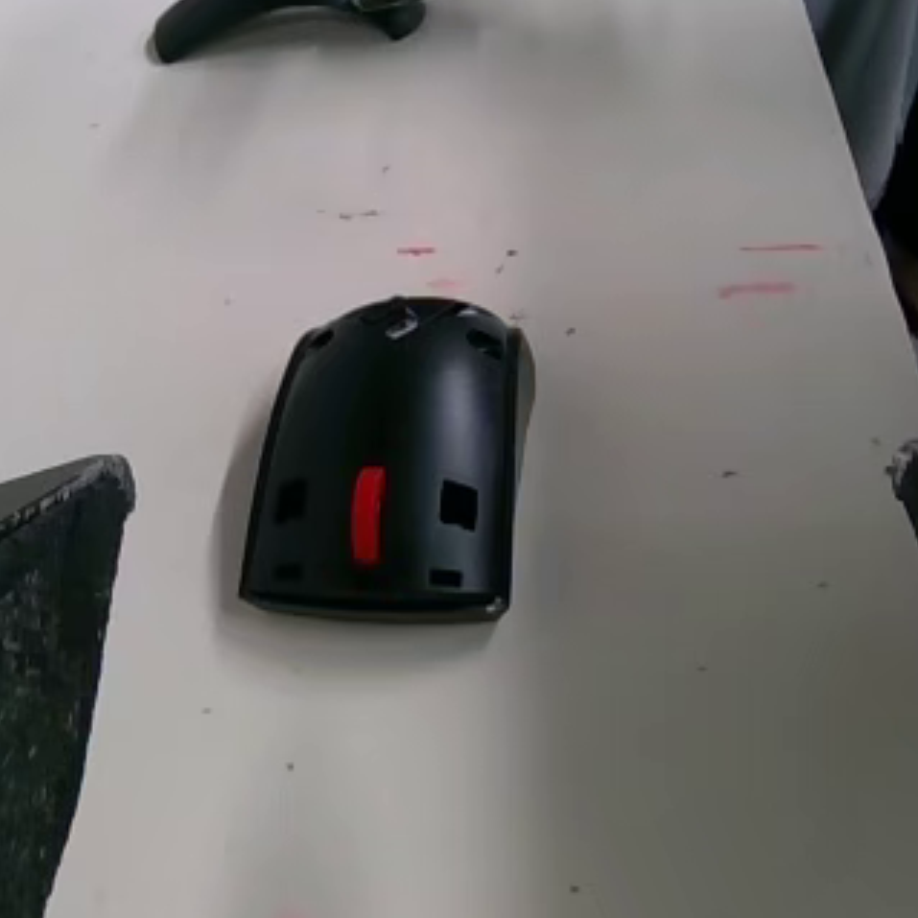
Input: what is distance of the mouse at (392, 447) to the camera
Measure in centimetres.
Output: About 24.0 centimetres from the camera.
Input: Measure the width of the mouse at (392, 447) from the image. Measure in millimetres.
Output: roughly 57 millimetres
